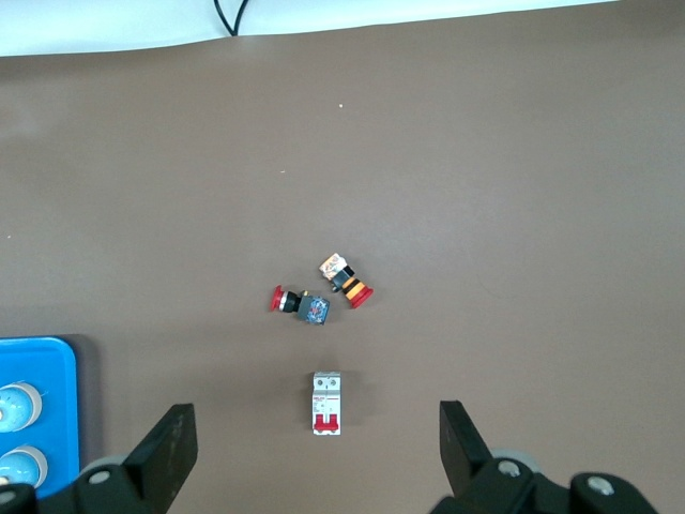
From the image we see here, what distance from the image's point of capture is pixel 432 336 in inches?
23.36

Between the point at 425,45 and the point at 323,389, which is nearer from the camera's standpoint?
the point at 323,389

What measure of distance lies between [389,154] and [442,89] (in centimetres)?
12.4

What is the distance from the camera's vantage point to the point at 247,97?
599 millimetres

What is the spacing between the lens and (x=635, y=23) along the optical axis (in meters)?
0.60

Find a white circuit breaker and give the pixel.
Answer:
[326, 403]

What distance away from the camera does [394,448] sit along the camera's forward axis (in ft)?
1.94

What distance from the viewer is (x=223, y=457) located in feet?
1.93

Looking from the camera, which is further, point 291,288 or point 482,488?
point 291,288

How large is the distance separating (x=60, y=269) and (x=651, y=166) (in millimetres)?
871

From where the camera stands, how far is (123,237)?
0.59m

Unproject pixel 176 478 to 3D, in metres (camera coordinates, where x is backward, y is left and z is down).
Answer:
(-0.131, 0.054, 0.070)

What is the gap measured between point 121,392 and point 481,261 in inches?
21.60

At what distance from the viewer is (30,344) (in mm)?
554

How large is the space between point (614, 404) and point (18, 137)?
0.95 meters

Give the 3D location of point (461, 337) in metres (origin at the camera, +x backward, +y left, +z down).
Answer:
(-0.594, -0.168, 0.114)

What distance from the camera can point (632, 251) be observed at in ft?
1.96
